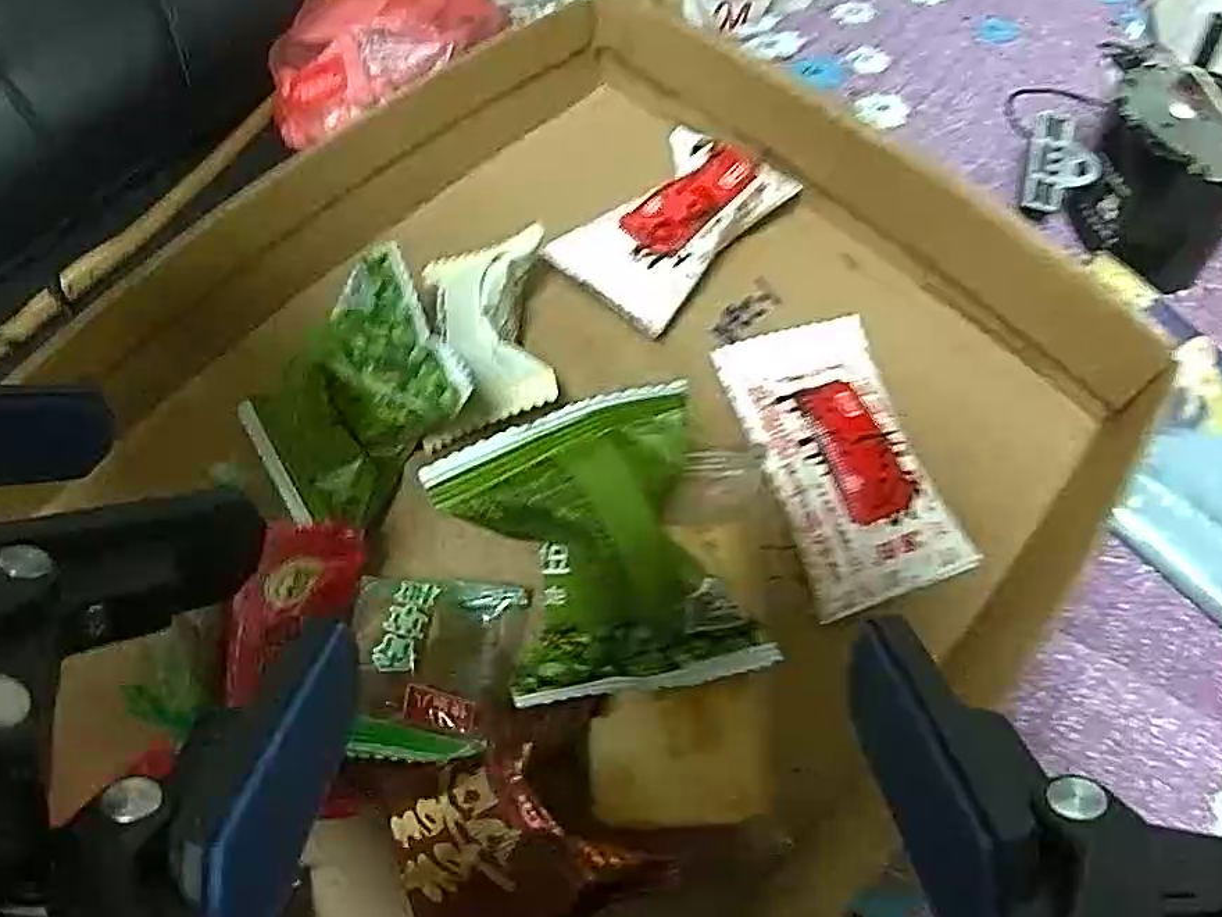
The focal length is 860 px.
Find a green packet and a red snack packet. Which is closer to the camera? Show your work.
Green packet: pixel (579, 481), depth ≈ 14.9 cm
Red snack packet: pixel (501, 888), depth ≈ 12.3 cm
Compare the depths: 12.3 < 14.9
Answer: red snack packet
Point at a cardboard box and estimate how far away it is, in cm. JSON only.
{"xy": [1026, 381], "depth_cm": 20.5}
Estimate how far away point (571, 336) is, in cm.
21.4
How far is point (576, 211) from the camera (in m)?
0.24
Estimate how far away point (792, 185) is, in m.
0.23
